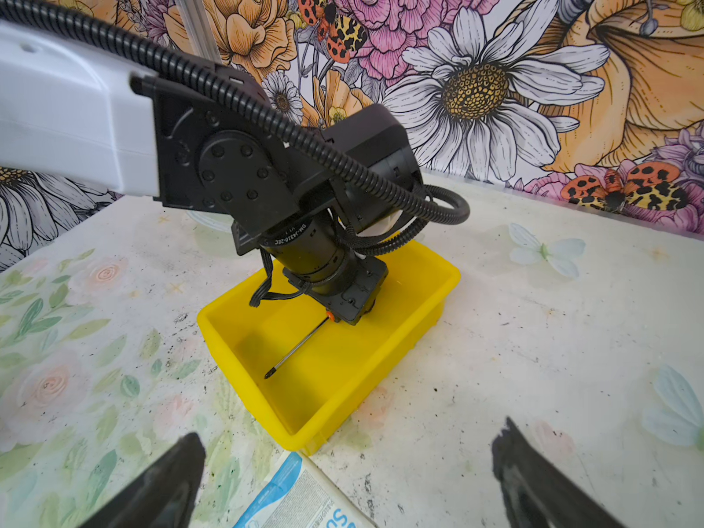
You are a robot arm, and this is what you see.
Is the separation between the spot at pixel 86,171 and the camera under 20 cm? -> Yes.
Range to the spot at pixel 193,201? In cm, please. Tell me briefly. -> 15.6 cm from the camera.
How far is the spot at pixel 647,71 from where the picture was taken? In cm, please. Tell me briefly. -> Looks like 38.5 cm.
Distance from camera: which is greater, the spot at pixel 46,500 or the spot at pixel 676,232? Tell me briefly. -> The spot at pixel 676,232 is the more distant one.
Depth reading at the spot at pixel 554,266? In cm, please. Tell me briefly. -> Roughly 41.5 cm from the viewpoint.
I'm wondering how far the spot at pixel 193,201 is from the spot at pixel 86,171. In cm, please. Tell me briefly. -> Close to 4.4 cm.
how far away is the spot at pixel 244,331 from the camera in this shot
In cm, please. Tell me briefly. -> Around 36.6 cm.
